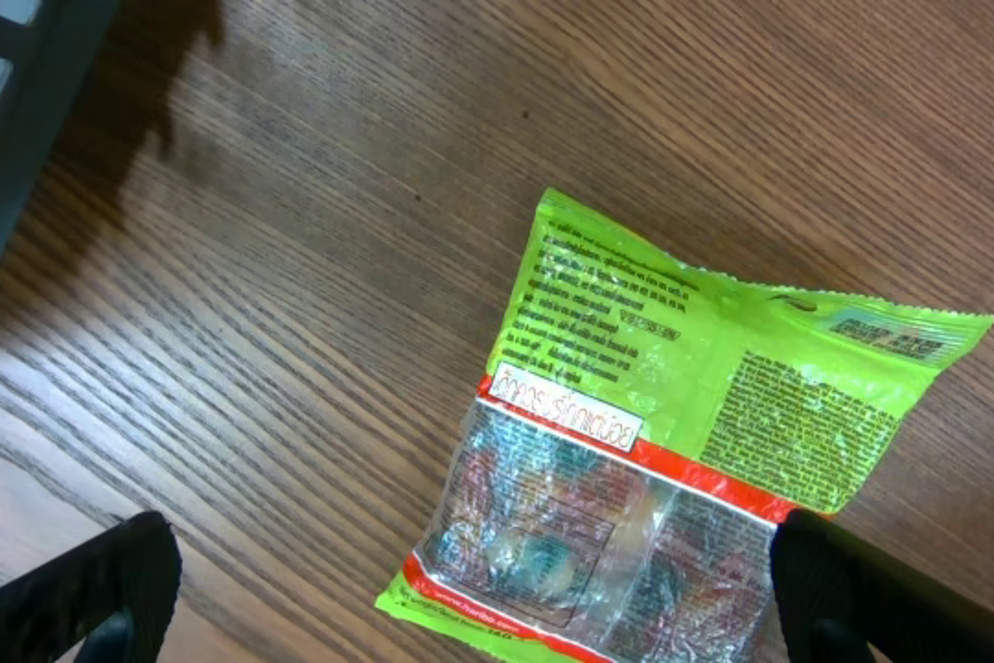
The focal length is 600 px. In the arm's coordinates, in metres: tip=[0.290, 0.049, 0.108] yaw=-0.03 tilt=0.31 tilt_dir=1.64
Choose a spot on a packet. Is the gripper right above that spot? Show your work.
Packet: at (694, 395)
Where the gripper would land: (487, 389)
Offset right in the picture ~ 0.065 m
Offset up in the picture ~ 0.002 m
Picture right, in the arm's axes = (cos(yaw), sin(yaw)) = (cos(-0.03), sin(-0.03)) = (1.000, -0.030)
Picture up, in the arm's axes = (-sin(yaw), cos(yaw)) = (0.030, 1.000)
Move = offset right * picture right + offset up * picture up = 0.065 * (1.000, -0.030) + 0.002 * (0.030, 1.000) = (0.065, 0.000) m
Target = tip + move = (0.290, 0.049) + (0.065, 0.000) = (0.355, 0.049) m
Distance to move = sqrt(0.065**2 + 0.000**2) = 0.065 m
Lined up (within 0.02 m)? 0.065 >= 0.02, so no
